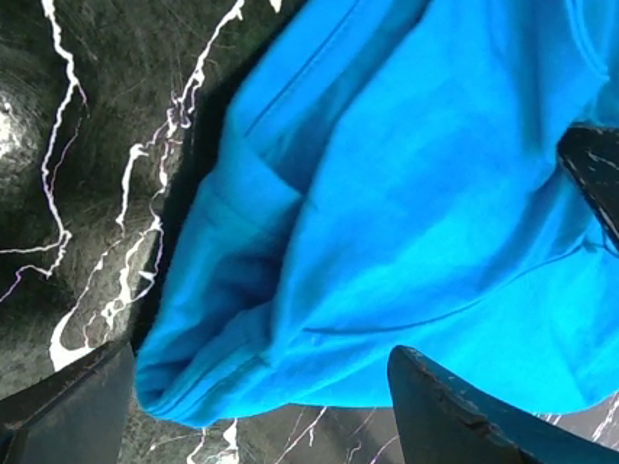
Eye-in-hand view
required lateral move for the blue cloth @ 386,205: Right
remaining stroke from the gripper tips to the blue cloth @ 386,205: 6 cm
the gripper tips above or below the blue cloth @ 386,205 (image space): Below
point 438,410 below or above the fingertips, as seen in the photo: Below
